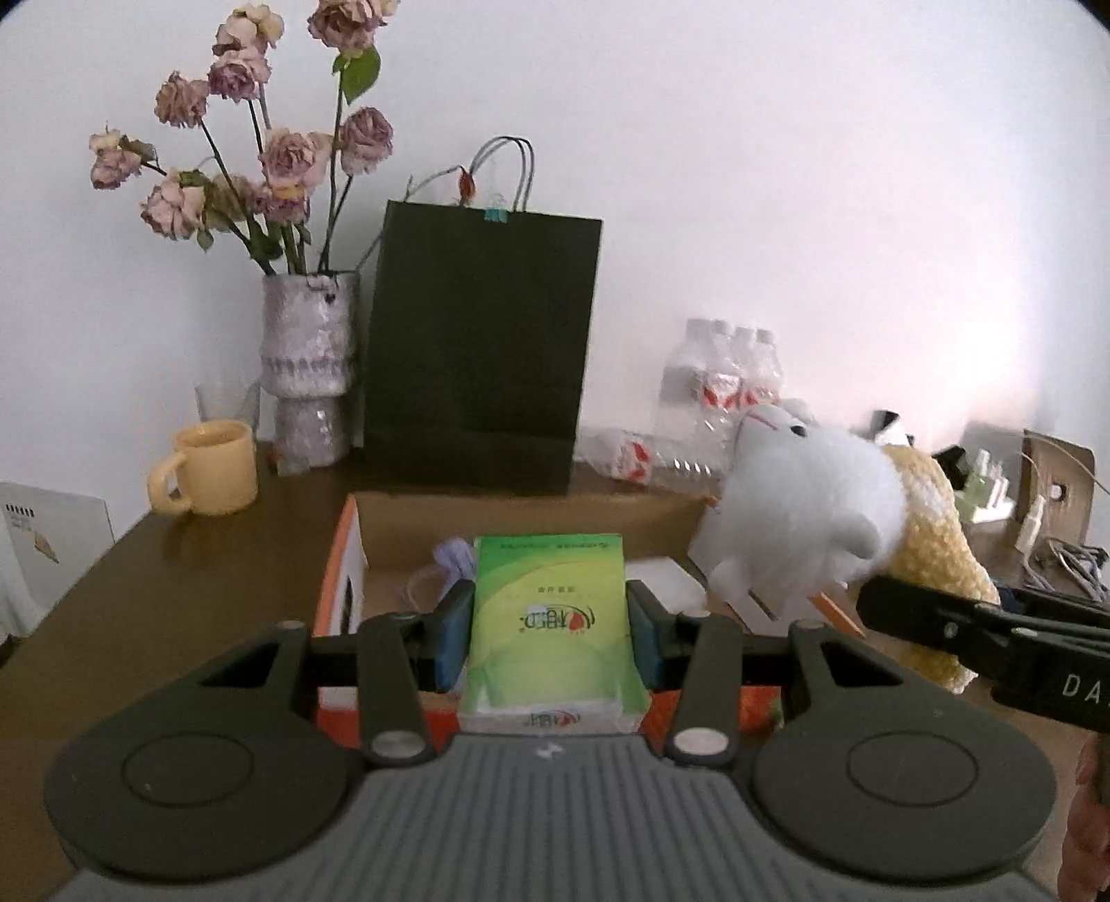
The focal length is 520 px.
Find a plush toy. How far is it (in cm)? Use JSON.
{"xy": [811, 512], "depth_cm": 12.8}
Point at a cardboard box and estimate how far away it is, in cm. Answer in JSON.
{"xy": [387, 537], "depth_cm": 42.2}
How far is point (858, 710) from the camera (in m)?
0.059
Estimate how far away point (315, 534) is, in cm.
46.9
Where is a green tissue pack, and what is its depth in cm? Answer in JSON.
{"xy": [553, 665], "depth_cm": 12.3}
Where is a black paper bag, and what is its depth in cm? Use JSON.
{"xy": [483, 302], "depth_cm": 56.5}
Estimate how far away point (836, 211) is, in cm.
65.3
